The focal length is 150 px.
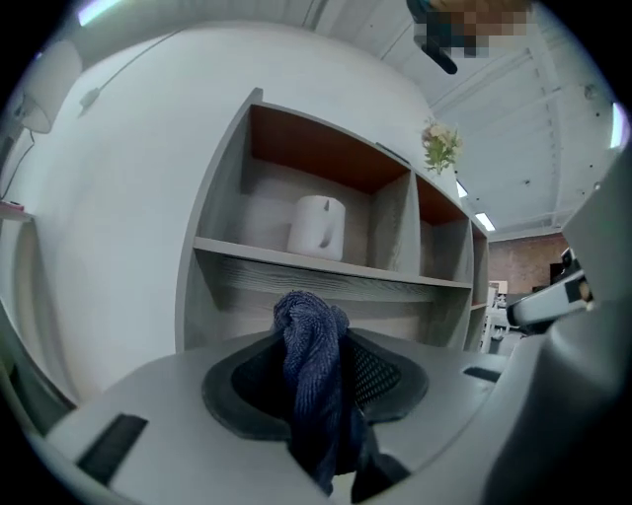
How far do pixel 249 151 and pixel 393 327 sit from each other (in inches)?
21.04

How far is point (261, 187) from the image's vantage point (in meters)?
0.275

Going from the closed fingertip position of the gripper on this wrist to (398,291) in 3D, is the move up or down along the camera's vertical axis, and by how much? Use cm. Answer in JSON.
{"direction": "down", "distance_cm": 4.4}

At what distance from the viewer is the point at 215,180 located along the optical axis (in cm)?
14.0

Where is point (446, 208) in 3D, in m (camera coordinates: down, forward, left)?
(-0.127, 0.330, -0.367)

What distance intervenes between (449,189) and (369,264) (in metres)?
0.668

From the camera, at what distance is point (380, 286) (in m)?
0.329

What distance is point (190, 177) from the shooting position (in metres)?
0.228

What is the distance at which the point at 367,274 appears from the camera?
7.11 inches

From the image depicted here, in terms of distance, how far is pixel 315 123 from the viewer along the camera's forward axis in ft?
0.603

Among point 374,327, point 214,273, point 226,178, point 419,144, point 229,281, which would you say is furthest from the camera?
point 419,144

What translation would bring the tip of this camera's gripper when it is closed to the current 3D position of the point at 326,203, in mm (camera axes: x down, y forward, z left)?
(-123, 89, -6)

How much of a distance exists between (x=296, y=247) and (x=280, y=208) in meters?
0.126

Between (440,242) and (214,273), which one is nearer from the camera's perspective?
(214,273)

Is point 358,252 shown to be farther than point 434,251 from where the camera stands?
No

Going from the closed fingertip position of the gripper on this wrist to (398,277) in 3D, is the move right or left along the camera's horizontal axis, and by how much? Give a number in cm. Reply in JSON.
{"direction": "right", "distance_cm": 11.2}

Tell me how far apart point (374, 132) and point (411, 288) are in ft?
1.672

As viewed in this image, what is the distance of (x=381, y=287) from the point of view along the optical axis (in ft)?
1.083

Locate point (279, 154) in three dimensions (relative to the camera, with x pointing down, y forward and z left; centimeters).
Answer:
(-19.8, 26.0, 7.2)

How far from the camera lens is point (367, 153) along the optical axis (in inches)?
8.97

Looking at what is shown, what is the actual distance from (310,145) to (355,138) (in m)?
0.081

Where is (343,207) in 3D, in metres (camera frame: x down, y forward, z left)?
(-0.072, 0.224, -0.042)

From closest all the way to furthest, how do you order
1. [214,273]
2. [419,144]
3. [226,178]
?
[226,178]
[214,273]
[419,144]

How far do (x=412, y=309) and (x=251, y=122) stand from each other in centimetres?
57.6

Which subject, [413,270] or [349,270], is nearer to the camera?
[349,270]

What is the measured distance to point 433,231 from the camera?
0.453 metres

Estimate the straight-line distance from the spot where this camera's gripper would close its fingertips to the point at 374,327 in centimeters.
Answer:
29.2
